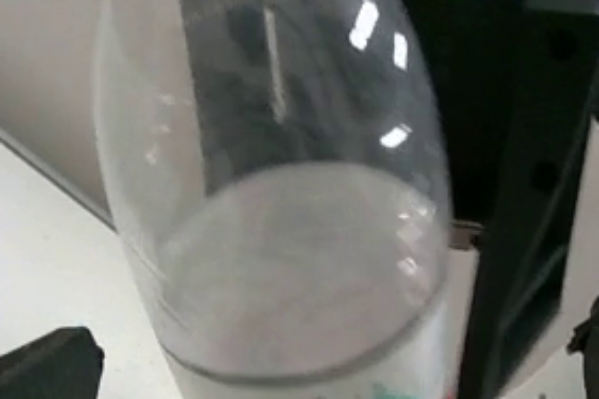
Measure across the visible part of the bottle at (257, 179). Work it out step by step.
True size ≈ 6.0 cm
Opposite edges: (109, 198), (445, 156)
Size in the image = √((445 − 109)² + (198 − 156)²) = 339 px
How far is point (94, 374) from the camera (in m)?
0.145
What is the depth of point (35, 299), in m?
0.660
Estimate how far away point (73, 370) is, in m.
0.134
